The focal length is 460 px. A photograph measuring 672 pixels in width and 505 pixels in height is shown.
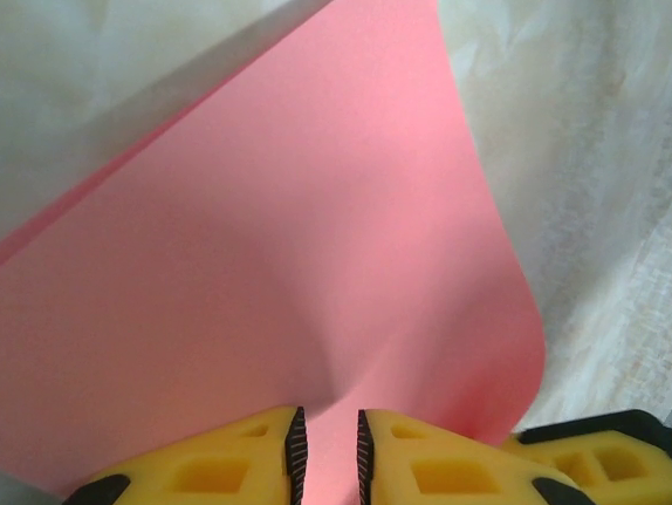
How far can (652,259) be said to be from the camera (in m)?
0.25

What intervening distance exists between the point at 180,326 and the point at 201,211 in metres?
0.02

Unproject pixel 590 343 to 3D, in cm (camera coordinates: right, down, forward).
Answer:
(12.0, 4.3, 21.6)

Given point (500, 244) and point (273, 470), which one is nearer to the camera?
point (273, 470)

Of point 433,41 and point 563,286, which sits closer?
point 433,41

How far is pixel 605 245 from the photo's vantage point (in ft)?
0.63

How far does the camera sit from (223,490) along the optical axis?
70 millimetres

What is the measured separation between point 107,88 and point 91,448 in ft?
0.16

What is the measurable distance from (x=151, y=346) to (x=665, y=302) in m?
0.34

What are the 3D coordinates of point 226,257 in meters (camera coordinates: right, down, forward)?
(-0.017, 0.001, 0.072)

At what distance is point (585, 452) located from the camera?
12.4 centimetres

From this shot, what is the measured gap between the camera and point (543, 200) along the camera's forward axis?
0.14m

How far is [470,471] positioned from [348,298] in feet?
0.13

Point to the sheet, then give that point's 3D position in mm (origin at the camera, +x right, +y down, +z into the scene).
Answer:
[310,234], at (-5, -3, 82)

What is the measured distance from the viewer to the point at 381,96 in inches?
3.31

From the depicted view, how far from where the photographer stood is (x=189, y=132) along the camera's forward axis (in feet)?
0.20

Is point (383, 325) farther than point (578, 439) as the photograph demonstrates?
No

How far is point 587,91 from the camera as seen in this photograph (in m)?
0.14
